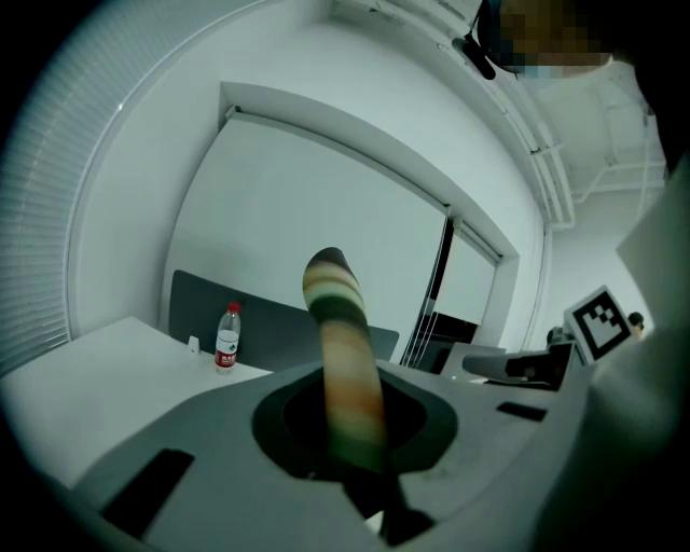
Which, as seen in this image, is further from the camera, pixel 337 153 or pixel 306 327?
pixel 337 153

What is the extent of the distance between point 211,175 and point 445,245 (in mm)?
1299

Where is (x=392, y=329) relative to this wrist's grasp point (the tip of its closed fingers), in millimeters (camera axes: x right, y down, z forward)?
(233, 218, 675)

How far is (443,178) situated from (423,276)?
1.709 feet

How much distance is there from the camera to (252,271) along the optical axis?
1.910 feet

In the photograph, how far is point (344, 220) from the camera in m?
0.672

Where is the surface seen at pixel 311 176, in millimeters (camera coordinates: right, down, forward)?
(-147, -425, 614)

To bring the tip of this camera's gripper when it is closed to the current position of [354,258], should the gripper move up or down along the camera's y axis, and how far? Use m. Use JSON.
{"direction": "up", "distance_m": 0.132}

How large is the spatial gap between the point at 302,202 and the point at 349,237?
9.76 inches

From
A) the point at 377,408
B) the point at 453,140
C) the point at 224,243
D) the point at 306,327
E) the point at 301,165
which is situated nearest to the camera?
the point at 377,408

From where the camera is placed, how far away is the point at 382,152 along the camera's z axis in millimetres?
647

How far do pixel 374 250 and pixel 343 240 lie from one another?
0.152 meters

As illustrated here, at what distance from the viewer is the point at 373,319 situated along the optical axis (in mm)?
748

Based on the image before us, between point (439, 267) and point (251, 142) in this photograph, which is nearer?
point (251, 142)

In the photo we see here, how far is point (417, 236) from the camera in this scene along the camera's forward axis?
78.7 cm

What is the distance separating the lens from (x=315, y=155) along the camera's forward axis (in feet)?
2.000

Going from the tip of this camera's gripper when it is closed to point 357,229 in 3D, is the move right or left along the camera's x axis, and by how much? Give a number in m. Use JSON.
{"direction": "right", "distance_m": 0.043}

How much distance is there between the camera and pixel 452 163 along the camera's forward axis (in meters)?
0.653

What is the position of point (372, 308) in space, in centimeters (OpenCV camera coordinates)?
(12.5, 15.3, 74.1)

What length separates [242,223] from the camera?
1.820 ft

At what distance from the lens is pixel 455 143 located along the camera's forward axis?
2.170 feet

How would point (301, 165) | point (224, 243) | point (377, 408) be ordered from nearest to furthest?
1. point (377, 408)
2. point (224, 243)
3. point (301, 165)

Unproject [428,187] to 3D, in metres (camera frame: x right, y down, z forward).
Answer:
(0.455, -0.492, 0.767)

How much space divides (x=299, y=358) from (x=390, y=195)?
80.0cm

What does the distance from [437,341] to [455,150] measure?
1254 millimetres

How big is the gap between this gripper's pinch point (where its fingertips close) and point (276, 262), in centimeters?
58.0

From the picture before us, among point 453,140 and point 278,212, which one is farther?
point 453,140
